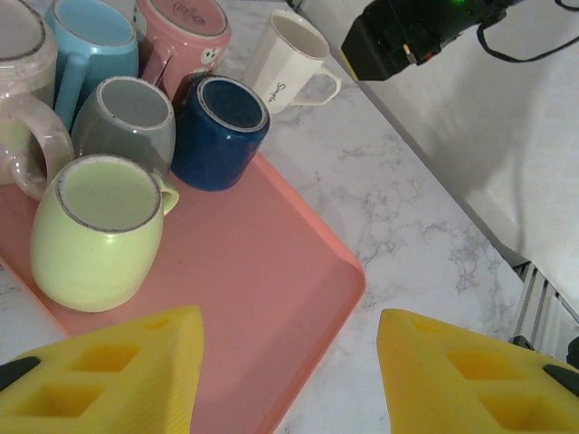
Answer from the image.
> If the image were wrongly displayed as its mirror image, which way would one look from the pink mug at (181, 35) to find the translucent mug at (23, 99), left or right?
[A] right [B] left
[A]
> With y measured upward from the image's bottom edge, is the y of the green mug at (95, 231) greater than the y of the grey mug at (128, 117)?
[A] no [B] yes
[A]
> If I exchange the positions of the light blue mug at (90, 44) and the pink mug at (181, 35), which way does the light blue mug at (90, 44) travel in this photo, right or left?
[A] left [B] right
[B]
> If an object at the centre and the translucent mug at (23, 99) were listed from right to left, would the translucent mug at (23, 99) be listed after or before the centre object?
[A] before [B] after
[B]
